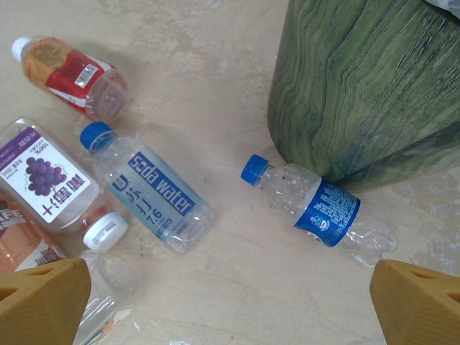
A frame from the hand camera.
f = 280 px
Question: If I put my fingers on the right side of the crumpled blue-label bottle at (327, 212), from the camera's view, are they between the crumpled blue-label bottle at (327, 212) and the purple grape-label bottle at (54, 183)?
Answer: no

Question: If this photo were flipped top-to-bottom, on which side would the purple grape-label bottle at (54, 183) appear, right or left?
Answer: left

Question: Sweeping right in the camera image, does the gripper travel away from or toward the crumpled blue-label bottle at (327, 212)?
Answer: toward

